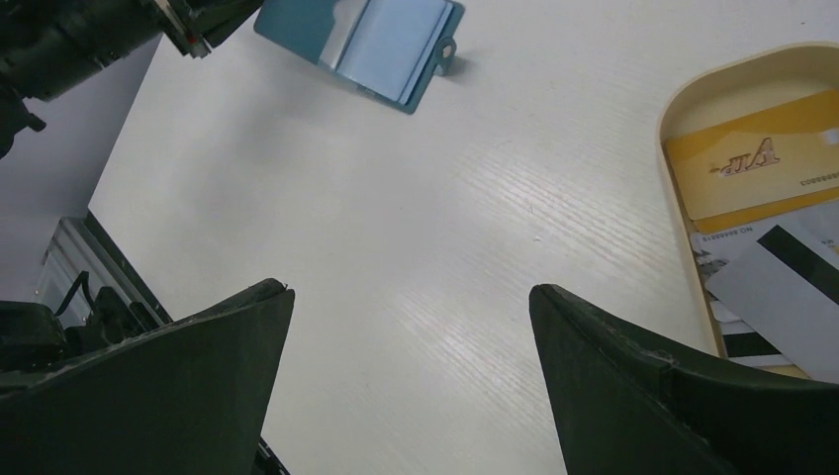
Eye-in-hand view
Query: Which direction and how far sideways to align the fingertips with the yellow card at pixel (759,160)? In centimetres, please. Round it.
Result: 20 right
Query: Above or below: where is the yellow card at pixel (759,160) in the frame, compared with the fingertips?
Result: above
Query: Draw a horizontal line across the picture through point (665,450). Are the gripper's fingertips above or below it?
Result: above
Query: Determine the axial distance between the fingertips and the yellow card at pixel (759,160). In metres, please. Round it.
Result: 0.11
